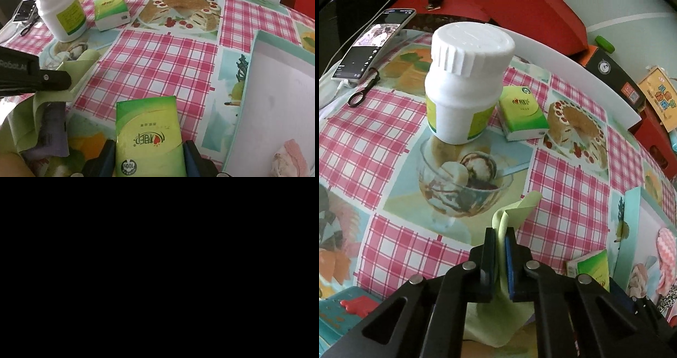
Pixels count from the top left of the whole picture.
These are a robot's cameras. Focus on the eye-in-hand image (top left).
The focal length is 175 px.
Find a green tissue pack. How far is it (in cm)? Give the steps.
Pixel: (149, 142)
Opposite edges: (116, 144), (182, 139)
Size in the image = sqrt((182 - 116)^2 + (144 - 139)^2) = 66 px
Actual size: about 4.5 cm
Depth = focal length * actual size / size in the image = 175 * 4.5 / 66 = 11.9 cm
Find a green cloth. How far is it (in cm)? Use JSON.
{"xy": [22, 128], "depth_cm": 12.9}
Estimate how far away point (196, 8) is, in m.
0.23
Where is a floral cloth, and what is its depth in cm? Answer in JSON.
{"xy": [290, 165], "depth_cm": 8.4}
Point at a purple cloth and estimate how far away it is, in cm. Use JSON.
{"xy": [55, 131], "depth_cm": 13.5}
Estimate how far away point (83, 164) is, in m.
0.14
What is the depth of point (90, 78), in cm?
18.6
